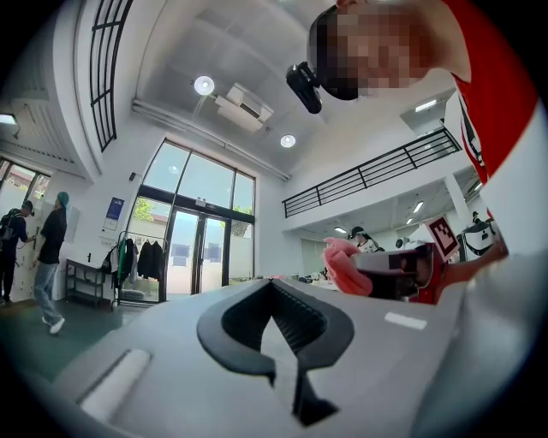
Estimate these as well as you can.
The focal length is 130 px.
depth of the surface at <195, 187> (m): 3.260
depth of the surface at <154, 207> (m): 2.396
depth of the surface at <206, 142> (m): 3.494
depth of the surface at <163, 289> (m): 2.055
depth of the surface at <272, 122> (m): 4.060
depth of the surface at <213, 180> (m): 3.736
